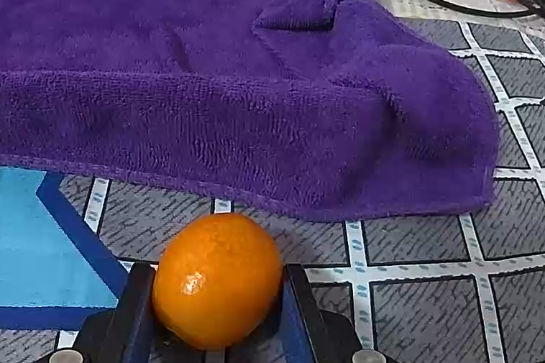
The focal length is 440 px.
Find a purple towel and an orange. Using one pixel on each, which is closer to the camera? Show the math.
Purple towel: pixel (278, 92), depth ≈ 12.5 cm
Orange: pixel (218, 273), depth ≈ 10.0 cm
Depths: 10.0 < 12.5
Closer to the camera: orange
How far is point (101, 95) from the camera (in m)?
0.130
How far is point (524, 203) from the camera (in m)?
0.137
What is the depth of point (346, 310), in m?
0.118
